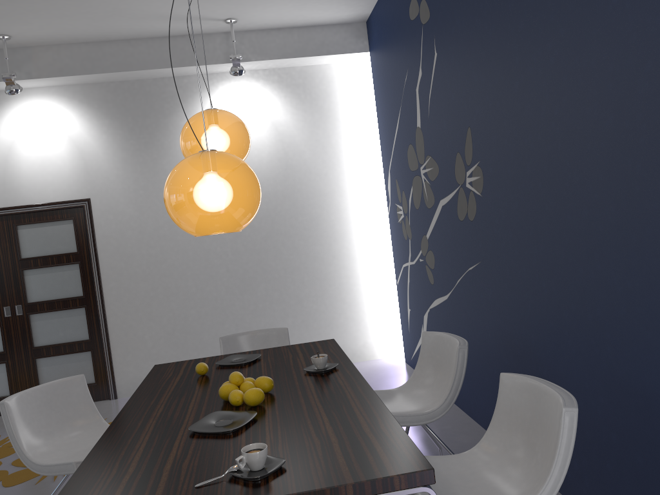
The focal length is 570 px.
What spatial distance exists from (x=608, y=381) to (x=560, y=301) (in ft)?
1.44

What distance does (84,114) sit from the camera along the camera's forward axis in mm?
5734

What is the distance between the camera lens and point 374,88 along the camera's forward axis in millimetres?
5772

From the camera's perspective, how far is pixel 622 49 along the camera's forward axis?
2.05m

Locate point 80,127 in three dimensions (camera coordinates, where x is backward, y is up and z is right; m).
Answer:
(-5.73, 1.21, -2.50)

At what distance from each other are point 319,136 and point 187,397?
3900mm

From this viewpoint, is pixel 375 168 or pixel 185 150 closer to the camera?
pixel 185 150

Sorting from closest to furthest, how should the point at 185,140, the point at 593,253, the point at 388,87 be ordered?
the point at 593,253, the point at 185,140, the point at 388,87

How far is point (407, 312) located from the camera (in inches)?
221

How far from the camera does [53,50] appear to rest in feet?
17.7

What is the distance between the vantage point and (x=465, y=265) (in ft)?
12.7

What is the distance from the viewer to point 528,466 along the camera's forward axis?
2138mm

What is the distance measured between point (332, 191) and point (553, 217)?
3.60 metres

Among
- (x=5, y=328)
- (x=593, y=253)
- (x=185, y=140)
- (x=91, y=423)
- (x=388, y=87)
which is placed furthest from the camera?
(x=5, y=328)

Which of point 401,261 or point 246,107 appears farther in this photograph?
point 246,107

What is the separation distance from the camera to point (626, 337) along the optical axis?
224 centimetres

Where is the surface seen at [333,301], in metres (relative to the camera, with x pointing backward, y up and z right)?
(-6.12, -0.58, 0.04)

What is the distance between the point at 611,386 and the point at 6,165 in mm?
5626

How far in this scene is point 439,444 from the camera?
3.47 meters

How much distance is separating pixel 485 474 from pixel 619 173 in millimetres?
1274

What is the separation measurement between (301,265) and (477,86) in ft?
10.4

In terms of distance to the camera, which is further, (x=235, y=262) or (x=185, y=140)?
(x=235, y=262)

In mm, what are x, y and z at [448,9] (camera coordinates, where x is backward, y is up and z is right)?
(-3617, 1503, 748)
